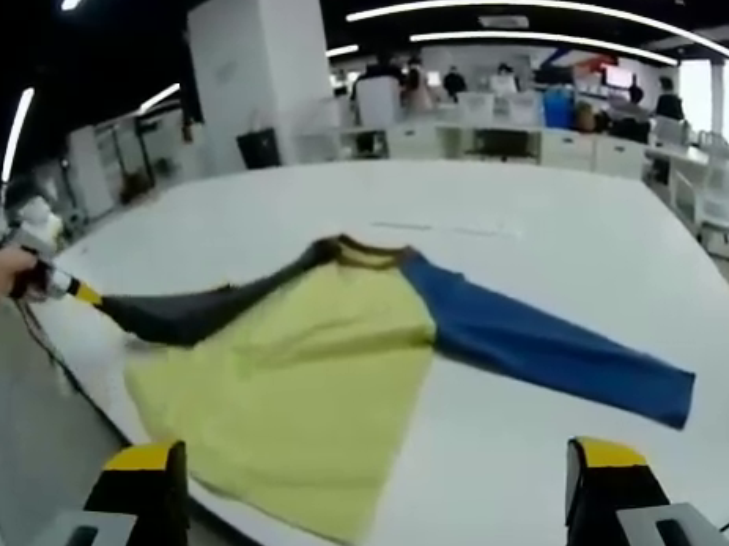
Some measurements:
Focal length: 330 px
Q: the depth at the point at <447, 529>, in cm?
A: about 18.2 centimetres
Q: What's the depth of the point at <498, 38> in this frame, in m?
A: about 5.063 metres
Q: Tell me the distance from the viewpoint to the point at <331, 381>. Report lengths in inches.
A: about 13.0 inches
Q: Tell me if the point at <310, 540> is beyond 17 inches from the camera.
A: no
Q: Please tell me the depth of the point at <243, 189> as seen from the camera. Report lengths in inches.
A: about 48.6 inches
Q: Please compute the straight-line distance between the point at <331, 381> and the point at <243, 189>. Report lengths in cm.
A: about 110.3 centimetres
